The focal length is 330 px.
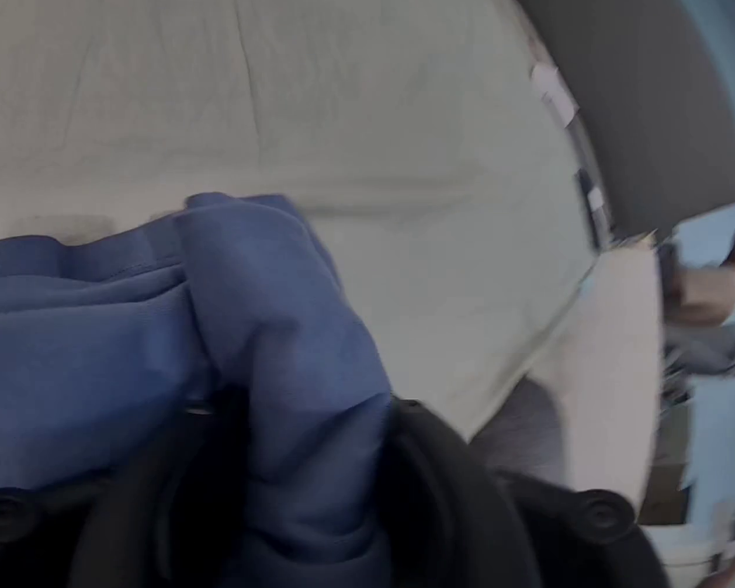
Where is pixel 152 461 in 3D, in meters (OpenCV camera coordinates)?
(-0.045, 0.040, 0.059)

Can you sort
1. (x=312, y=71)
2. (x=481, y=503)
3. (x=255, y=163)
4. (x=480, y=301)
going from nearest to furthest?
(x=481, y=503) → (x=255, y=163) → (x=312, y=71) → (x=480, y=301)

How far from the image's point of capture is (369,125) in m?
0.168

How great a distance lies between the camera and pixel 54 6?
5.6cm

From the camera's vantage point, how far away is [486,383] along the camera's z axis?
0.829 feet

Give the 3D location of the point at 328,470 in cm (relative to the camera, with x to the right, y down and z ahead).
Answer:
(-0.9, 4.8, 8.3)

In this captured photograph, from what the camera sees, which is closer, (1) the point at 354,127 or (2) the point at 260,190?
(2) the point at 260,190

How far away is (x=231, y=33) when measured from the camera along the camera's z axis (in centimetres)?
11.5

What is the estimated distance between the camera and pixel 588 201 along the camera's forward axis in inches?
23.42

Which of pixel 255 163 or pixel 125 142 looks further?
pixel 255 163

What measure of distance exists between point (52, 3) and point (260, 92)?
4.40 inches

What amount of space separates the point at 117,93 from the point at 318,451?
0.139m

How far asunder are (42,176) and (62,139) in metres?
0.015

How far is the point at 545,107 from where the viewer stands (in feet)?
1.646

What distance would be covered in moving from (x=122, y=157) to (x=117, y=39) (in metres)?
0.058

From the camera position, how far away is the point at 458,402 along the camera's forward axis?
0.727 ft

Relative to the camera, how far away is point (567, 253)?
0.426 m

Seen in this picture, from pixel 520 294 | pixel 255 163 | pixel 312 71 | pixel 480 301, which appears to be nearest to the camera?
pixel 255 163

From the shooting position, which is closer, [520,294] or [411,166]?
[411,166]

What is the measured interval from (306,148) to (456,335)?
150 millimetres

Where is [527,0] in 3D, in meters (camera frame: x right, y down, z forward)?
(0.561, -0.849, 0.687)

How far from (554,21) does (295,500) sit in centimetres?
118.2

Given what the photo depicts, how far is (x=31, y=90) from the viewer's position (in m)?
0.058
